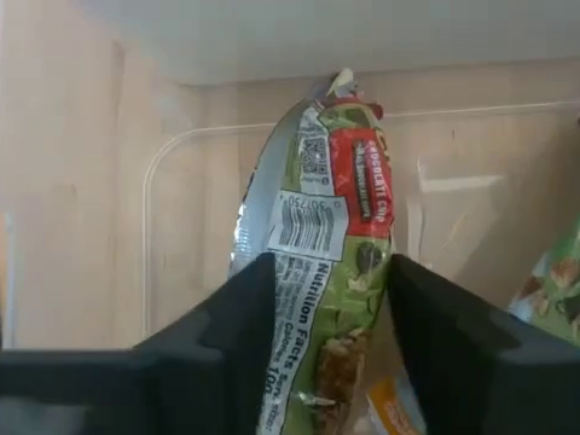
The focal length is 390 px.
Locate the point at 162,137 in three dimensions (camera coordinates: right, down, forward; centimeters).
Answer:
(-4.5, -2.8, 13.7)

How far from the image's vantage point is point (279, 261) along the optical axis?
0.328 ft

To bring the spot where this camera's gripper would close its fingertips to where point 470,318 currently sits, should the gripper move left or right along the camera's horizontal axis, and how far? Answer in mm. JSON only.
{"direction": "right", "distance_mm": 22}

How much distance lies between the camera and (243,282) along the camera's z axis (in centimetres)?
8.7

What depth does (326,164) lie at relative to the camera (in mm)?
102

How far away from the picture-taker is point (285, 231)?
0.102 m

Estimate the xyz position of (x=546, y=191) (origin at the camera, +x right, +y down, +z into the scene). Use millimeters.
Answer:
(81, -8, 120)

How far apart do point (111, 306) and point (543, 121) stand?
0.508 ft

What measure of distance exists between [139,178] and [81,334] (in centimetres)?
5.7

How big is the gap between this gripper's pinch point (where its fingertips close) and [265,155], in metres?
0.042

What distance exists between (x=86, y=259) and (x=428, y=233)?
116mm

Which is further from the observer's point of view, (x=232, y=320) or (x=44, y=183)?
(x=44, y=183)

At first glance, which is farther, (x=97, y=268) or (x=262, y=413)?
(x=97, y=268)

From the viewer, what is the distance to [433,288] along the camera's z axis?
0.085m

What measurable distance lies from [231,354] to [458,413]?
44 mm

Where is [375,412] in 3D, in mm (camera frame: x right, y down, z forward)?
(25, 57, 114)

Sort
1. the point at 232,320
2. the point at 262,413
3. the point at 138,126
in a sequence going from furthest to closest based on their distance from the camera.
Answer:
the point at 138,126 → the point at 262,413 → the point at 232,320

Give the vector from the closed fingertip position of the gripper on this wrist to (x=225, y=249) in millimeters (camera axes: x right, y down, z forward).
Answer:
(-33, -7, 21)

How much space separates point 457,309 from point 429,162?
0.063m

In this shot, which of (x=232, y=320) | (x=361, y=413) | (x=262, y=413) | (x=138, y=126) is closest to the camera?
(x=232, y=320)

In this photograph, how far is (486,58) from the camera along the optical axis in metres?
0.123

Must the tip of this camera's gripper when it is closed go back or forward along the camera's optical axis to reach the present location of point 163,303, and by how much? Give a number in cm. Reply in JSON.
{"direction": "forward", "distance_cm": 2.1}

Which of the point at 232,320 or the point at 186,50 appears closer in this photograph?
the point at 232,320

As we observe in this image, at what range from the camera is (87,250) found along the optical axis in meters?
0.135

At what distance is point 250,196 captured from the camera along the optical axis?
0.114 metres

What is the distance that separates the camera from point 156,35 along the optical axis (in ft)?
0.352

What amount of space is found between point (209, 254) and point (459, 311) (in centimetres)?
8.2
